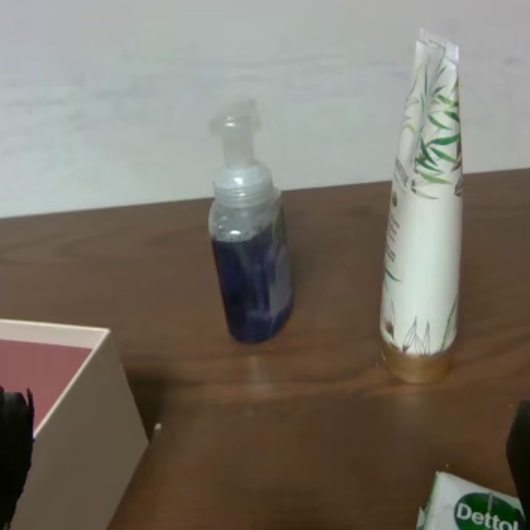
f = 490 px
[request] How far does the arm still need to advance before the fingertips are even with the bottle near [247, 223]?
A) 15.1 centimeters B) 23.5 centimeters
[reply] B
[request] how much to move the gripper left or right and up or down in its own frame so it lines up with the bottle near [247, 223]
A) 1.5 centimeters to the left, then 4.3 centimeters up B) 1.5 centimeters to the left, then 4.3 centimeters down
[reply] B
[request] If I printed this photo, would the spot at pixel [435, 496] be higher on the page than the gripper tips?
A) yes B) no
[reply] B
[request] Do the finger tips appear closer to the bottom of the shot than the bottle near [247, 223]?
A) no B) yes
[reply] B
